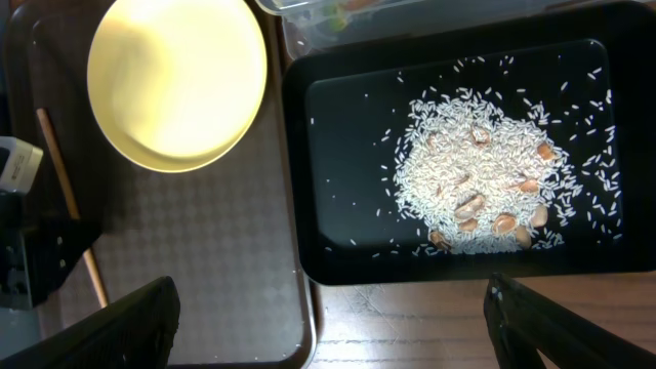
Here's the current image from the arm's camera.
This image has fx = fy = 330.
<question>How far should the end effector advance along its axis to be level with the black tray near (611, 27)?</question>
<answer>7.9 in</answer>
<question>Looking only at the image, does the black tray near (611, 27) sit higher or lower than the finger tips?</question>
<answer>higher</answer>
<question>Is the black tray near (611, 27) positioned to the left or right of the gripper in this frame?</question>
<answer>right</answer>
